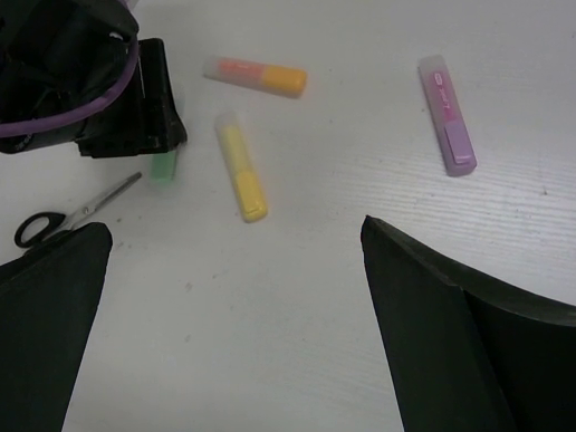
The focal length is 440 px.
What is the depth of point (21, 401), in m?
0.09
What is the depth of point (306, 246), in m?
0.40
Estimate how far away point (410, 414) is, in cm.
10.6
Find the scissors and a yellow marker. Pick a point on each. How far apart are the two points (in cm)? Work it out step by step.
Scissors: at (58, 222), depth ≈ 47.6 cm
Yellow marker: at (246, 183), depth ≈ 42.3 cm
Offset in the image plane ≈ 20.8 cm
Depth offset = 47.6 - 42.3 = 5.3 cm
Straight-line distance = √(offset in the image plane² + depth offset²) = √(20.8² + 5.3²) = 21.5 cm
